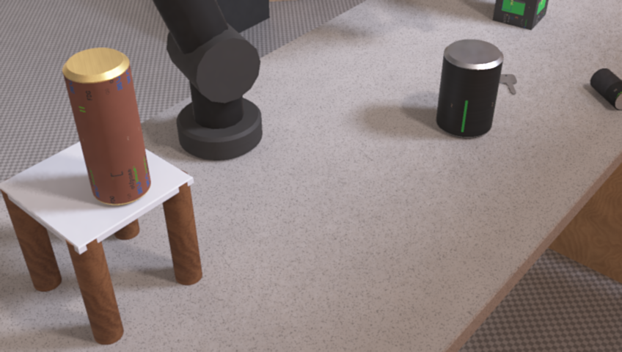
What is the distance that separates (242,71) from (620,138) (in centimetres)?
49.8

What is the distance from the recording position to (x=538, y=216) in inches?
33.08

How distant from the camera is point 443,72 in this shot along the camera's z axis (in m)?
0.932

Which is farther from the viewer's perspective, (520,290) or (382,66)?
(520,290)

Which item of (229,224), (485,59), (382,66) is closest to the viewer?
(229,224)

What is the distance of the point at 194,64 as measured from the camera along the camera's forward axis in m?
0.843

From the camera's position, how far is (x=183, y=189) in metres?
0.686

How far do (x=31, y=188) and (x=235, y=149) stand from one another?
295mm

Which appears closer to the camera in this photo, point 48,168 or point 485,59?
point 48,168

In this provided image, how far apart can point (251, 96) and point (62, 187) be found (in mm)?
414

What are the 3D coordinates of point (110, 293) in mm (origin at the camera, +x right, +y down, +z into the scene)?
(-182, 107, 669)

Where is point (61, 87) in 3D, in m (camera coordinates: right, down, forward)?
(-0.849, -0.300, 2.501)

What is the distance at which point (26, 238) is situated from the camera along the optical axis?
709 millimetres

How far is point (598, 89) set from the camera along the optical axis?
1.029 meters

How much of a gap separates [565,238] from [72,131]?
148.1 centimetres

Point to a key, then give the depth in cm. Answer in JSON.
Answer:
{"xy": [509, 81], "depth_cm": 106.8}

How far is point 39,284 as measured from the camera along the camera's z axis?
0.748 metres

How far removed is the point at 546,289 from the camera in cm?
175.5
